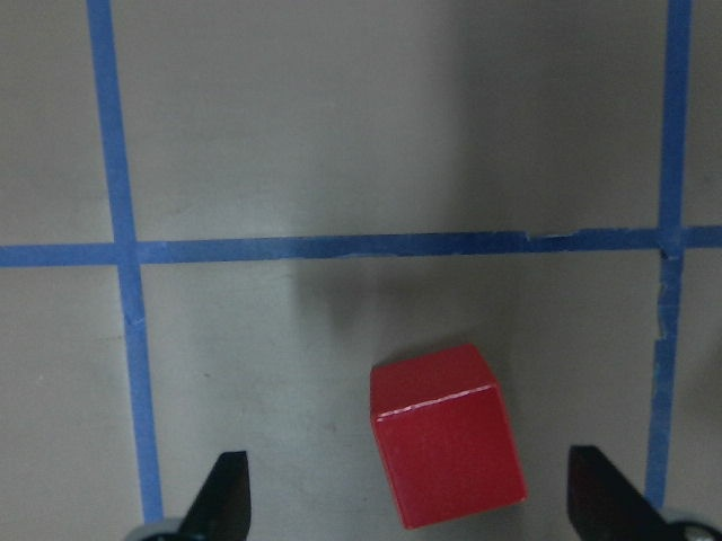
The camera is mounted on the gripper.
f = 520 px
How far off is the red block from whoever took this picture in cm? Answer: 19.2 cm
